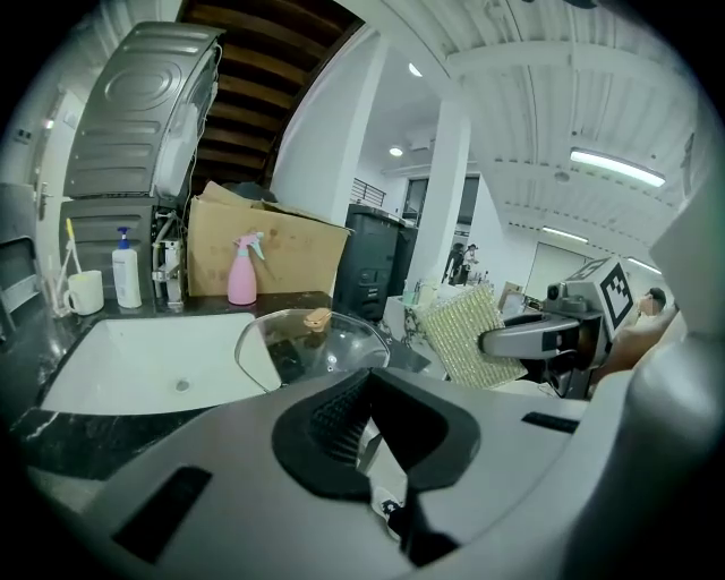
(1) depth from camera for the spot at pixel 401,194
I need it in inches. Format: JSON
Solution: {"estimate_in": 268}
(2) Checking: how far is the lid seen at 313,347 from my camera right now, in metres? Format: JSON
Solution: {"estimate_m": 0.33}
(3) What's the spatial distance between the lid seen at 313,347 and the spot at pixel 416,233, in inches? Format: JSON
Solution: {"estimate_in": 62}
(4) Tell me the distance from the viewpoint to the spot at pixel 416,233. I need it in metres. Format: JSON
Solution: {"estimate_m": 1.63}
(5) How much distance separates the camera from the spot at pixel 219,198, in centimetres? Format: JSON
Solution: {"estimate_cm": 63}
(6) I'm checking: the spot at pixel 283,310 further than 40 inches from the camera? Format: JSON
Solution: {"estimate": false}
